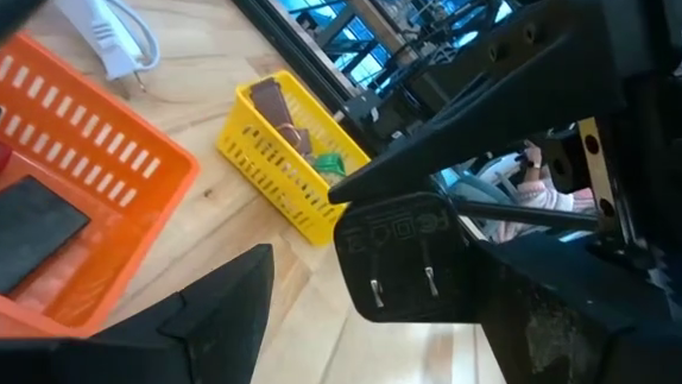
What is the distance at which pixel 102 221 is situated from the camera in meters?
0.21

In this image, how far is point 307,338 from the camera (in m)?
0.27

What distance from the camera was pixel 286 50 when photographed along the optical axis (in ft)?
1.87

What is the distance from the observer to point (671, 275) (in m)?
0.10

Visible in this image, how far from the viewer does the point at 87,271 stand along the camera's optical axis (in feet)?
0.60

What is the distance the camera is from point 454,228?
0.10 m

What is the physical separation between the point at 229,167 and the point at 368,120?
0.30 m

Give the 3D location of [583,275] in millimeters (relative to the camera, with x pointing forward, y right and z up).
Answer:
(87, 55, -19)

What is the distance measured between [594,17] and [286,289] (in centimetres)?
25.0

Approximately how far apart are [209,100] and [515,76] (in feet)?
1.05

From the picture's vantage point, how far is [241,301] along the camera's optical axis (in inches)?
3.08

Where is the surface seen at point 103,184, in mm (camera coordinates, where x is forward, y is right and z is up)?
(210, -131, 4)

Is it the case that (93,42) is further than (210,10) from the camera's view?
No

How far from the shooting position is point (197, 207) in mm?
270

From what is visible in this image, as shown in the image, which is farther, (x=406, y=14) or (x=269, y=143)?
(x=406, y=14)

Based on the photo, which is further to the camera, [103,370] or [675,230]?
[675,230]

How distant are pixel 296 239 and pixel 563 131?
0.24 m

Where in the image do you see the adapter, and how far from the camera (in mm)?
[414,266], 103 mm
